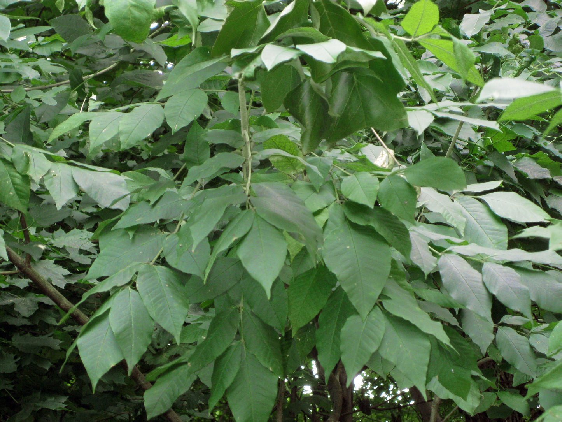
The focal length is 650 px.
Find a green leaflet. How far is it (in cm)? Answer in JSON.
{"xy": [356, 260], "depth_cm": 71.3}
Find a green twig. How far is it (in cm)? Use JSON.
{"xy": [245, 134], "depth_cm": 82.8}
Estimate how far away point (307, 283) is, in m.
0.77
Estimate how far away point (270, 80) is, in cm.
77.0
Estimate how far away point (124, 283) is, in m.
0.78
